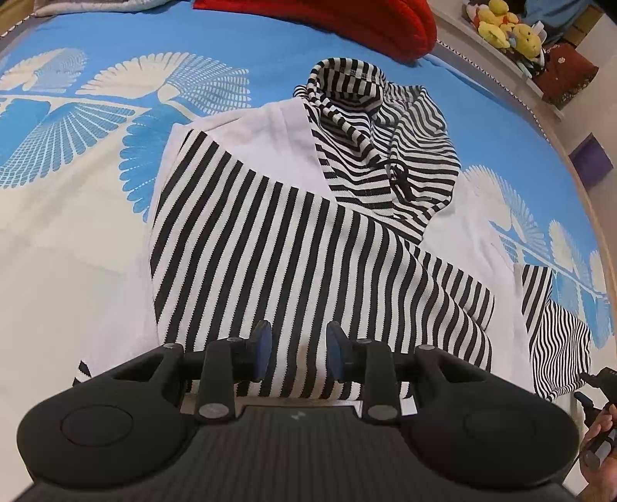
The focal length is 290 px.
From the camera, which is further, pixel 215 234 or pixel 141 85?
pixel 141 85

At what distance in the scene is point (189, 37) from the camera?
1.226ft

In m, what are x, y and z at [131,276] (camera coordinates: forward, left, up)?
(0.211, 0.144, -0.016)

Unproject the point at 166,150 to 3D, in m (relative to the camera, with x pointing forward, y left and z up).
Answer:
(0.255, 0.139, 0.111)

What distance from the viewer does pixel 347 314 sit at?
236mm

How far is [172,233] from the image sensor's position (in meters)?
0.23

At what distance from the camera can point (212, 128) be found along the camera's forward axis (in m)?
0.29

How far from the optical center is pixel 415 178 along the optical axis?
0.33 meters

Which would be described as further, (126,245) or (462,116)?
(462,116)

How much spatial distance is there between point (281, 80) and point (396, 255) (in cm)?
31.5

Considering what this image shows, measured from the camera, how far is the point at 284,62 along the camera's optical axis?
39.9cm

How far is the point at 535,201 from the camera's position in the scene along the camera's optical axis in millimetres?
486

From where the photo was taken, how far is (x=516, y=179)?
0.49 meters

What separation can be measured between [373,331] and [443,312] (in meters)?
0.08

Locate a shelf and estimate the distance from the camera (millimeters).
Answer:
(505,62), 746 millimeters

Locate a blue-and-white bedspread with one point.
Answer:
(96, 46)

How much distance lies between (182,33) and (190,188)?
15.93 inches

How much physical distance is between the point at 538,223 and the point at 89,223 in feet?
2.48

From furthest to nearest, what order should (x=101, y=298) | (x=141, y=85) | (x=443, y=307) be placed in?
1. (x=141, y=85)
2. (x=443, y=307)
3. (x=101, y=298)
